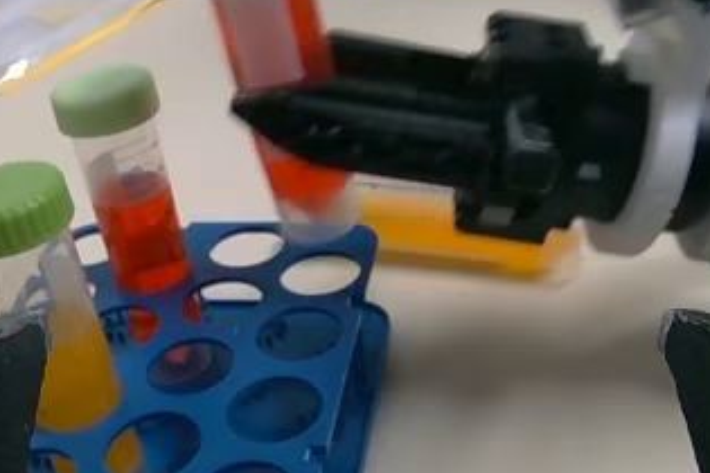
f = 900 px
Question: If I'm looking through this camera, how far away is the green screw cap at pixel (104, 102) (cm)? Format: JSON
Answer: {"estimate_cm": 28.1}

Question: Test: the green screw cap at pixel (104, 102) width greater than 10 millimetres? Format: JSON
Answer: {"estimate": true}

